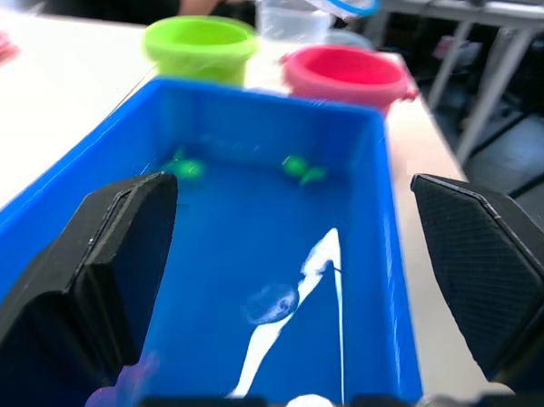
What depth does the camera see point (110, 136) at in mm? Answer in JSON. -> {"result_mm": 235}
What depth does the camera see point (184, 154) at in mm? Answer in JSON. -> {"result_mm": 323}
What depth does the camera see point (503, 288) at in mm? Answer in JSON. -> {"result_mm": 63}
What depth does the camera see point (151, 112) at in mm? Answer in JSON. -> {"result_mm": 281}
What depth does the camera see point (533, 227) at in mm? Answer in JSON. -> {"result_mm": 64}
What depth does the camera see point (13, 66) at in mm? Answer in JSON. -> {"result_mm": 493}
